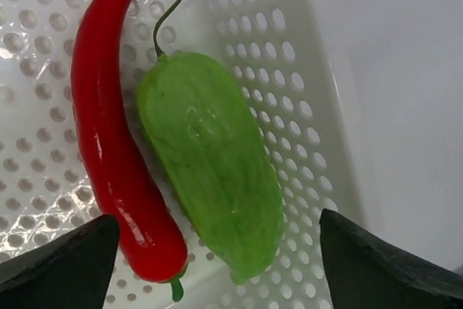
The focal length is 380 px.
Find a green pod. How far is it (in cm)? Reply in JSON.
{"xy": [202, 132], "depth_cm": 15.6}
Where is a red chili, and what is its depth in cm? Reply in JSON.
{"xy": [127, 193], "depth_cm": 17.4}
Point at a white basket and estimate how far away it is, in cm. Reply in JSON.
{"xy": [5, 1], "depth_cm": 15.8}
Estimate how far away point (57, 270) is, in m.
0.099
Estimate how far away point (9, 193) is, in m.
0.186
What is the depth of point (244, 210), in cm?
17.4
